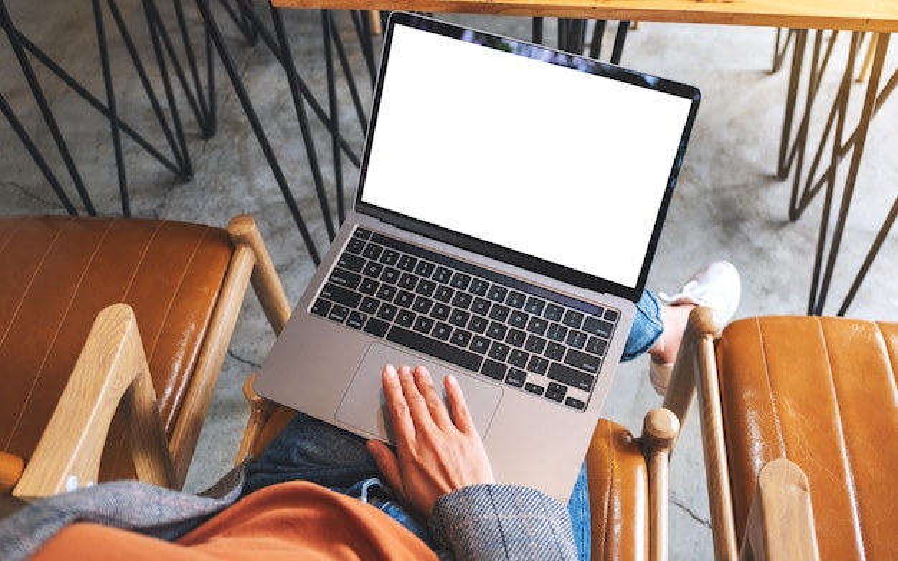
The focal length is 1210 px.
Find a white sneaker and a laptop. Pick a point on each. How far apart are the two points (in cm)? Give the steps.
White sneaker: pixel (702, 293), depth ≈ 158.5 cm
Laptop: pixel (492, 241), depth ≈ 118.9 cm
Gap across the image ≈ 29.4 cm
Depth gap = 158.5 - 118.9 = 39.6 cm
Straight-line distance = √(gap across the image² + depth gap²) = √(29.4² + 39.6²) = 49.3 cm
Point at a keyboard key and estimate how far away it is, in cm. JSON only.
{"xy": [435, 349], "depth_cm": 115.3}
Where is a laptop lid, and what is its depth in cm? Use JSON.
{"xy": [514, 159], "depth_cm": 115.6}
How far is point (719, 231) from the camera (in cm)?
178.8
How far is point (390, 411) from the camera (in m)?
1.10
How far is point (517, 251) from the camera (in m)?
1.18
